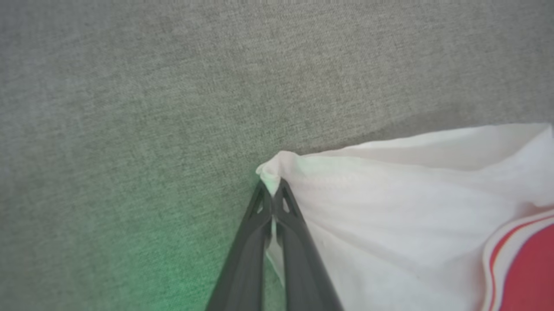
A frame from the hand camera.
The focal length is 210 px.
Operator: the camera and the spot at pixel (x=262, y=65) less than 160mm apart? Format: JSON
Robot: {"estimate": true}
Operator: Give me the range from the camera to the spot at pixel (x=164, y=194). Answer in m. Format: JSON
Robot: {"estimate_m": 0.085}
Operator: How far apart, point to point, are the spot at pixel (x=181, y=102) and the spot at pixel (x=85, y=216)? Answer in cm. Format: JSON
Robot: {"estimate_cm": 5.9}
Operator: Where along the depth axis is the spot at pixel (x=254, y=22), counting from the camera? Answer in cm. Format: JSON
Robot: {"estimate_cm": 8.9}
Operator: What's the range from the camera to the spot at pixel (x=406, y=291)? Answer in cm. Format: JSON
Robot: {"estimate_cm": 9.5}
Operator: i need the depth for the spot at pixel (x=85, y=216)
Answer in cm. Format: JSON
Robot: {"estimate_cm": 8.2}
